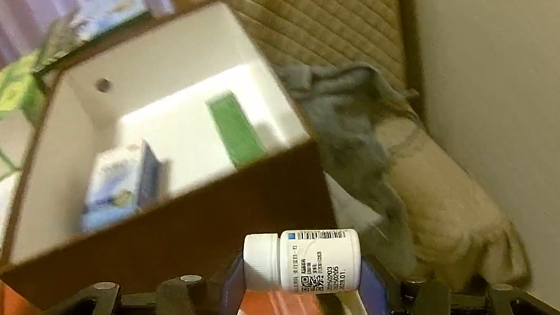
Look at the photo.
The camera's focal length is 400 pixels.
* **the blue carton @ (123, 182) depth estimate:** 14.5 in
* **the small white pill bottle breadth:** 0.8 in
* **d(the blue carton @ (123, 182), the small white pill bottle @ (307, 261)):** 11.9 in
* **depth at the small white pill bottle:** 5.0 in
